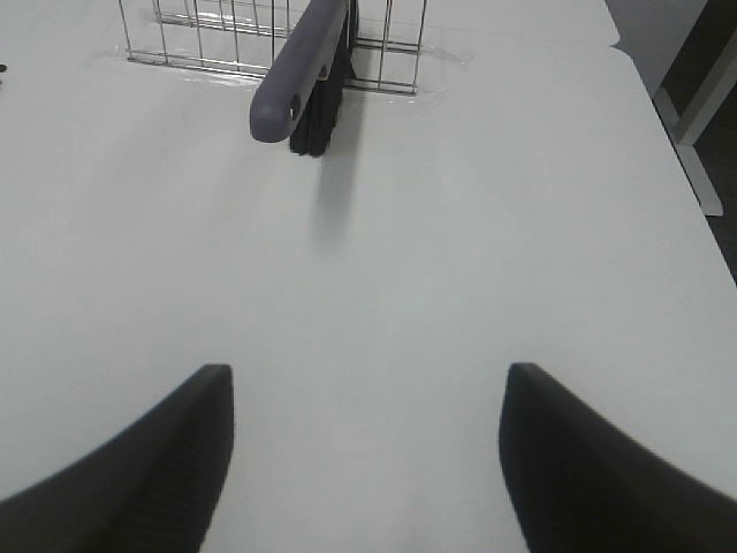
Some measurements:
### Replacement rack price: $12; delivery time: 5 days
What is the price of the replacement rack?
$12

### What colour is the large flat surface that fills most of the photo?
White or pale grey

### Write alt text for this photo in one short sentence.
A wire rack and a long dark object sit at the far side of a mostly empty pale tabletop, with two blurry dark gripper fingers in front.

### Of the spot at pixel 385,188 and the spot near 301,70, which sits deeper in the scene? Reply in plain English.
Seen from the camera, of the spot at pixel 385,188 and the spot near 301,70 the further one is the spot at pixel 385,188.

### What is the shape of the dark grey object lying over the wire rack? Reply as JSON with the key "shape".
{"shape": "long with a rounded end"}

